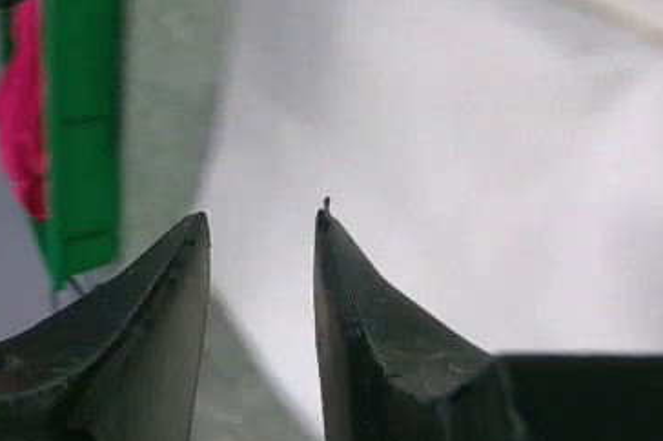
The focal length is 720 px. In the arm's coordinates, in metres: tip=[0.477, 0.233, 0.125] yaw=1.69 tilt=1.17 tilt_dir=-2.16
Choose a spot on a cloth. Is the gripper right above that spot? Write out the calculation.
Cloth: pixel (565, 99)
Going straight down, the gripper lands at: (613, 161)
Error right in the picture ≈ -0.019 m
Error up in the picture ≈ 0.014 m
Picture right, in the arm's axes = (cos(yaw), sin(yaw)) = (cos(1.69), sin(1.69)) = (-0.119, 0.993)
Picture up, in the arm's axes = (-sin(yaw), cos(yaw)) = (-0.993, -0.119)
Move = error right · picture right + error up · picture up = -0.019 · (-0.119, 0.993) + 0.014 · (-0.993, -0.119) = (-0.012, -0.021) m
Target = tip + move = (0.477, 0.233) + (-0.012, -0.021) = (0.465, 0.212) m
Distance to move = √((-0.012)² + (-0.021)²) = 0.024 m
Lined up (within 0.02 m)? 0.024 ≥ 0.02, so no
